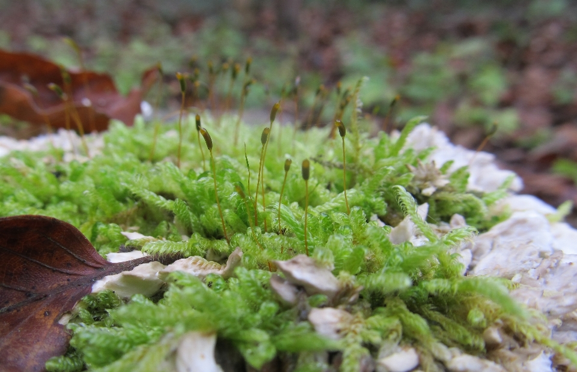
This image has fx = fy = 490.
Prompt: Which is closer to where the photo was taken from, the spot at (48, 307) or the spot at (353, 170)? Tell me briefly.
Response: The nearer one is the spot at (48, 307).

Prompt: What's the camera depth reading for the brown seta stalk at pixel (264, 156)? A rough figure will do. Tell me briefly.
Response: 0.08 meters, roughly.

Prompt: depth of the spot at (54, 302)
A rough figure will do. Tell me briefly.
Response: Roughly 0.07 meters from the viewpoint.

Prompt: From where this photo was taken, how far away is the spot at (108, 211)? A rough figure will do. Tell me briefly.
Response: Around 0.08 meters.

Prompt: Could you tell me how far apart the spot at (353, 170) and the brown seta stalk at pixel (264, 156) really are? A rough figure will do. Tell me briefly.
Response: About 0.02 meters apart.

